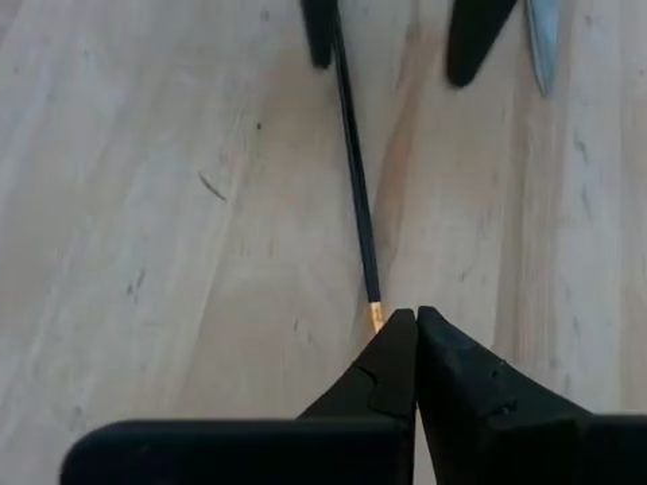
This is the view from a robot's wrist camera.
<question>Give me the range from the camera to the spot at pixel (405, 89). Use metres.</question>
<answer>0.163 metres.</answer>
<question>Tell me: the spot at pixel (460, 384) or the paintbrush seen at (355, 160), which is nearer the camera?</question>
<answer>The spot at pixel (460, 384).</answer>
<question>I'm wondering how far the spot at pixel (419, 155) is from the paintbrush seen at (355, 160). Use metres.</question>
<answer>0.024 metres.</answer>
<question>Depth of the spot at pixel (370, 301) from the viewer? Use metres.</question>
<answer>0.139 metres.</answer>
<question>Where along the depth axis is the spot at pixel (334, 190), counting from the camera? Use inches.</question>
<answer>5.9 inches.</answer>
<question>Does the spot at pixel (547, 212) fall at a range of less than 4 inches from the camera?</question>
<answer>No.</answer>
